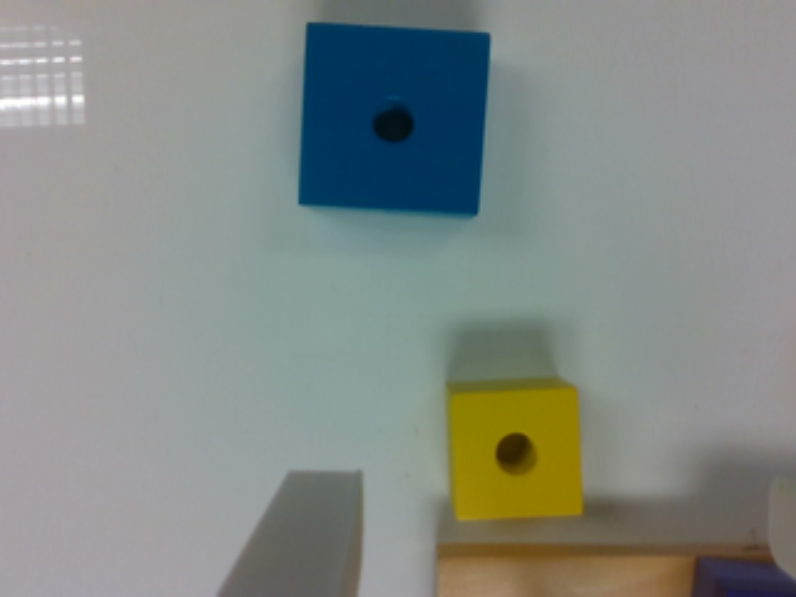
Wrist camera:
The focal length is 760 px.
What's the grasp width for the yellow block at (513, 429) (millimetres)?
Looks like 48 millimetres.
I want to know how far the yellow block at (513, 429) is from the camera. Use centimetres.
Roughly 28.7 centimetres from the viewpoint.
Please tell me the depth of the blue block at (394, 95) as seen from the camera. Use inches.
Close to 11.1 inches.
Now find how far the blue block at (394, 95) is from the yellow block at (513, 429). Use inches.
The distance is about 5.2 inches.
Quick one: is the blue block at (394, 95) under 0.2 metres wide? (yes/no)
yes
